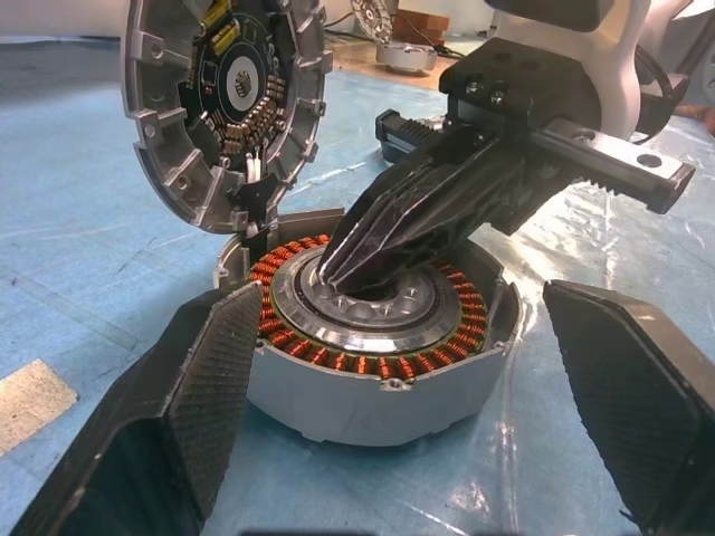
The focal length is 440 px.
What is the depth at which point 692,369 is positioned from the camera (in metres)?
0.063

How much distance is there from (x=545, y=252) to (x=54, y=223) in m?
0.239

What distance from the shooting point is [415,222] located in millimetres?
132

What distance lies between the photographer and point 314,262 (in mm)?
143

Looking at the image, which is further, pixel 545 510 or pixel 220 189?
pixel 220 189

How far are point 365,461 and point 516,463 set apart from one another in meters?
0.041

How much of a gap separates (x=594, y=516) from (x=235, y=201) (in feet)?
0.428

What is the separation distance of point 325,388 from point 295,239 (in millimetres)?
75

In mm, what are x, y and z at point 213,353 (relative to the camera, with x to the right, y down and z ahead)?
(-24, 14, 74)

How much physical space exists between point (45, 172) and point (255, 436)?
21.7cm

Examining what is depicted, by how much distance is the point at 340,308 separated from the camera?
0.415 ft

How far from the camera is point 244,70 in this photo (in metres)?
0.132

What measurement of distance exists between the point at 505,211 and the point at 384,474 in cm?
9.2

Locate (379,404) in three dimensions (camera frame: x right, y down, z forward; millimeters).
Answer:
(5, 32, 103)

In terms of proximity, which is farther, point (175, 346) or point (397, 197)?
point (397, 197)

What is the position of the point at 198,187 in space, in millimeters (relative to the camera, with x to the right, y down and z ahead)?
(-44, -23, 122)

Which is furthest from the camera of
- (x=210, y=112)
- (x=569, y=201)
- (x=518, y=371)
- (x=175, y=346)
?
(x=569, y=201)

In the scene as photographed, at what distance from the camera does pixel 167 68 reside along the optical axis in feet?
0.334

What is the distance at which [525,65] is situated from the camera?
0.459 ft

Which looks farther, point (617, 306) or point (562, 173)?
point (562, 173)

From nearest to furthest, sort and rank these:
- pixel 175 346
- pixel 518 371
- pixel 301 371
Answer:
pixel 175 346, pixel 301 371, pixel 518 371

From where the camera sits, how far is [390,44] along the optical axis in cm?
66.1

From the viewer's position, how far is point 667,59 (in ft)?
0.527
